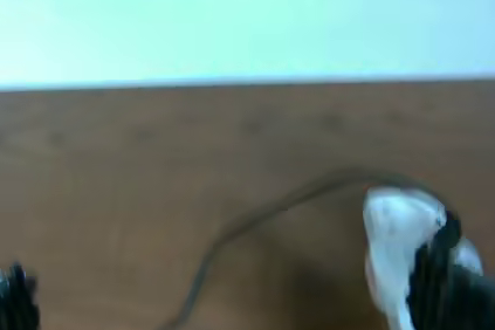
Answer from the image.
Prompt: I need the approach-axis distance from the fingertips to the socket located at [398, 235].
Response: Estimated 17.4 centimetres.

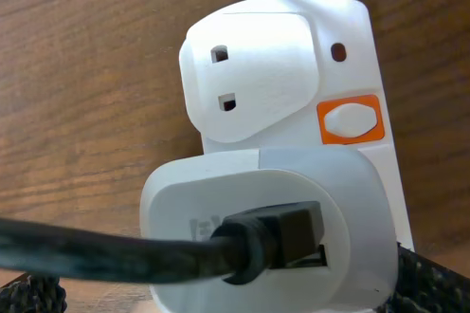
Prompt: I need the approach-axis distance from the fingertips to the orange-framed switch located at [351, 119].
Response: Estimated 2.8 centimetres.

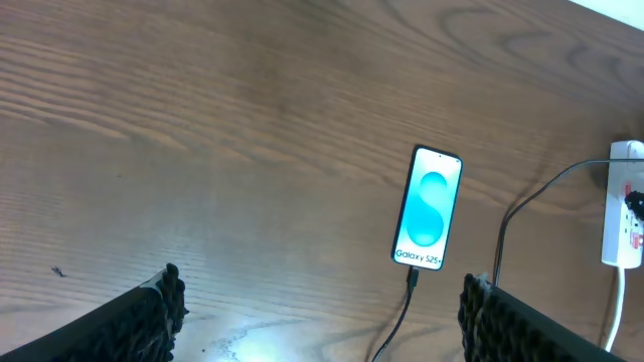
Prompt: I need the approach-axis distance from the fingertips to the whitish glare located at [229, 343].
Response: Estimated 18.5 centimetres.

